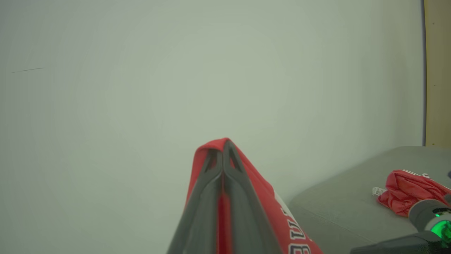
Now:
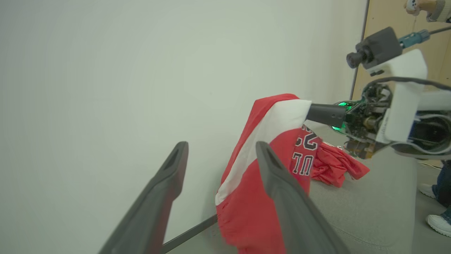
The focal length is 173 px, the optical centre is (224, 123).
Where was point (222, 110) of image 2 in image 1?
[280, 140]
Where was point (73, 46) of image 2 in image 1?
[158, 102]
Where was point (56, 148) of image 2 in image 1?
[146, 185]
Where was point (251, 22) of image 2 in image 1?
[299, 52]
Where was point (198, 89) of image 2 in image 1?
[256, 122]
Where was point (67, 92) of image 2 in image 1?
[154, 138]
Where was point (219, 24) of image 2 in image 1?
[269, 61]
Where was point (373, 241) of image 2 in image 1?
out of view
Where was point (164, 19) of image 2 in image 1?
[223, 67]
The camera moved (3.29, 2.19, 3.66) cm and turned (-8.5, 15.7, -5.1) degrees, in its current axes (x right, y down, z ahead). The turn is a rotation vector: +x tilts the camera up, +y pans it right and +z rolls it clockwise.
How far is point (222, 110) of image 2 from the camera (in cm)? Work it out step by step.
Same point in image 1: (280, 140)
Lens distortion: small
Corrected for the turn = (280, 140) rotated by (8.5, -15.7, 5.1) degrees = (230, 117)
Parallax in x = 230 - 222 = 8 px, too small to triangulate
Depth by eye ≈ 65.1 cm
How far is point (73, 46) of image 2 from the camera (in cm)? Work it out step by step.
Same point in image 1: (158, 102)
Lens distortion: too large to triangulate
Depth by eye ≈ 35.1 cm
